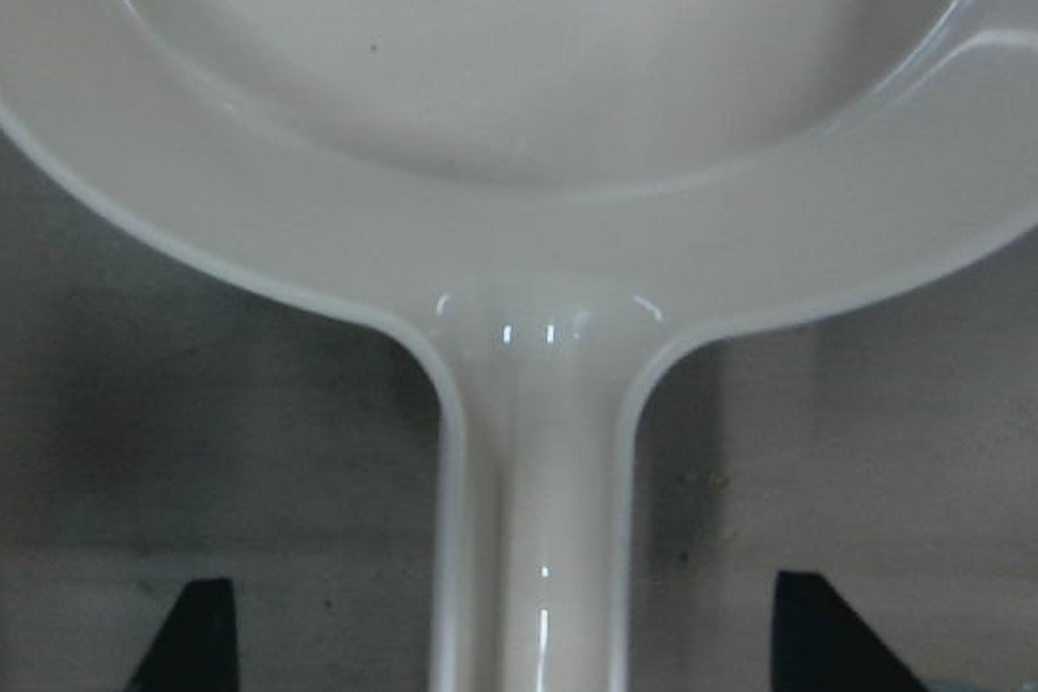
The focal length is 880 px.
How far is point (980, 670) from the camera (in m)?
0.220
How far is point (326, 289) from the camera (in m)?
0.136
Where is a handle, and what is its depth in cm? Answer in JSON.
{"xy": [554, 371], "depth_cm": 14.1}
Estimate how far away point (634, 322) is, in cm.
13.8
